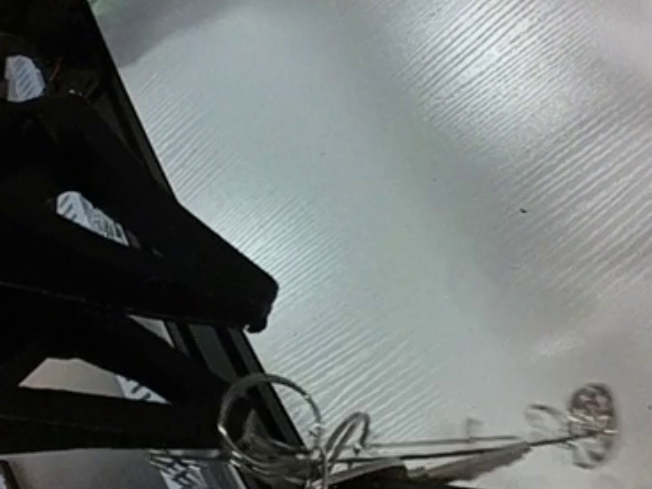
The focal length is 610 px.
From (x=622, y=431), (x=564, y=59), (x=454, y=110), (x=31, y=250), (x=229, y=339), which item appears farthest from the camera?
(x=229, y=339)

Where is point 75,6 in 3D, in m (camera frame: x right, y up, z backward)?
(-0.251, 0.235, -0.538)

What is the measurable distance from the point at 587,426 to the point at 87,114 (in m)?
0.296

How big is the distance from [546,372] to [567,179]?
110mm

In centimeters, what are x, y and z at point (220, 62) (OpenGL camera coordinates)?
(-8.2, 14.0, -44.9)

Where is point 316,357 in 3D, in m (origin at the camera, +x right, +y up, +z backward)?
(-0.006, -0.073, -0.389)

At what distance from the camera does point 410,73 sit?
375mm

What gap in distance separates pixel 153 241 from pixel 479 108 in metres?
0.270

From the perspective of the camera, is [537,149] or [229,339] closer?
[537,149]

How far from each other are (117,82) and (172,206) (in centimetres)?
41.8

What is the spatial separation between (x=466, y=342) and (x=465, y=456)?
2.67 inches

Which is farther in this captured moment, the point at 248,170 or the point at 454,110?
the point at 248,170

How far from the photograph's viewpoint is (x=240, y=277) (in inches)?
4.77

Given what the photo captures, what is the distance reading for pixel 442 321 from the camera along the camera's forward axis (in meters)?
0.353

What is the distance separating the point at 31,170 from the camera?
12.9cm

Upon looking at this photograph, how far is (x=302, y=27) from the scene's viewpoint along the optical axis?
1.368 ft

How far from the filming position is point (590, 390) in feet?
1.014

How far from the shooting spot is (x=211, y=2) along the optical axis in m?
0.461

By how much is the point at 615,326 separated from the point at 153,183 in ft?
0.880

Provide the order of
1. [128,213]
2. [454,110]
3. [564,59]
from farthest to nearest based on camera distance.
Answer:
[454,110]
[564,59]
[128,213]

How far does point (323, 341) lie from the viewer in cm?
38.7

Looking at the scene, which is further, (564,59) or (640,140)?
(564,59)

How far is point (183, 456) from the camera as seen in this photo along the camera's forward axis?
0.424m
